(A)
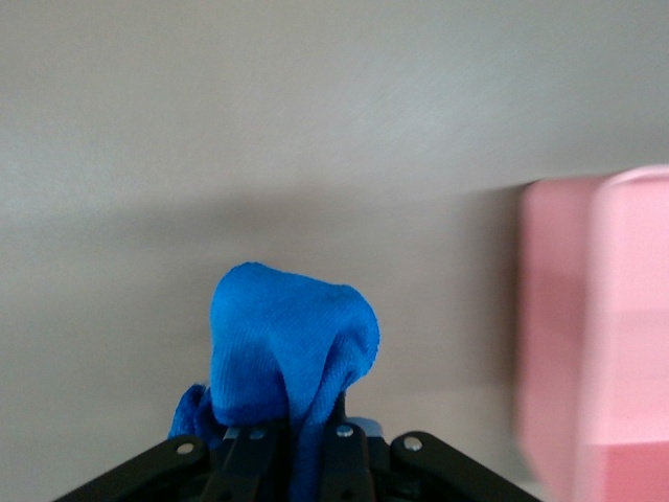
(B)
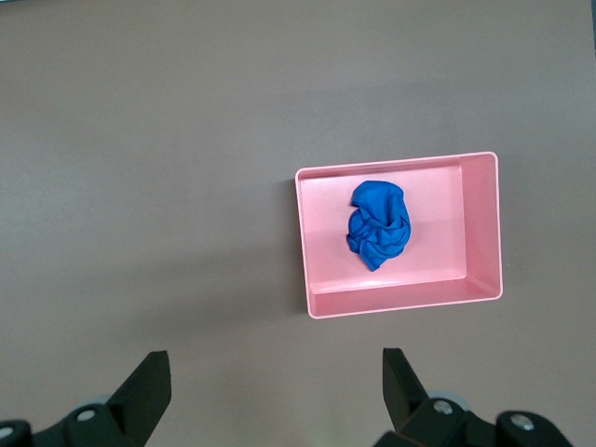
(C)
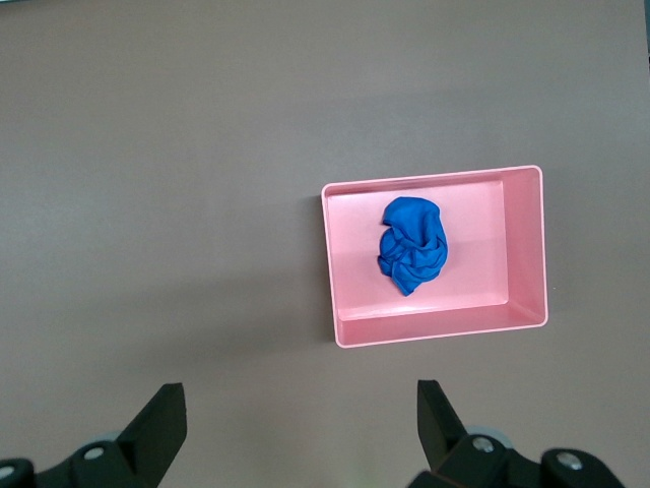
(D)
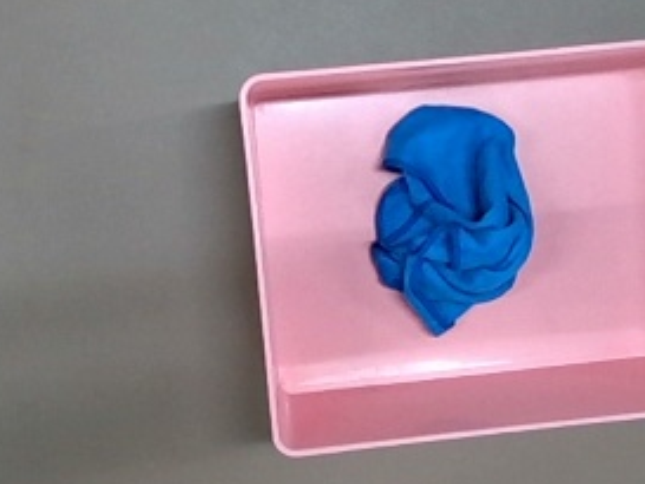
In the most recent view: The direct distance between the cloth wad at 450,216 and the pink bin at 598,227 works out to 12 cm.
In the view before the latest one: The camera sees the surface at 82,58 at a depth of 62 cm.
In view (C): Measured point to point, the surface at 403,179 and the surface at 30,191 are 60 cm apart.
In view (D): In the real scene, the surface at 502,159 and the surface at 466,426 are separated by 18 cm, point to point.
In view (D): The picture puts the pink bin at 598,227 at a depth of 68 cm.
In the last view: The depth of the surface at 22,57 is 62 cm.
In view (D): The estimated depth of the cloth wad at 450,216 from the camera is 63 cm.
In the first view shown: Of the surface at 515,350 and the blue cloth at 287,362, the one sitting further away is the surface at 515,350.
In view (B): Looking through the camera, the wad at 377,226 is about 63 cm away.
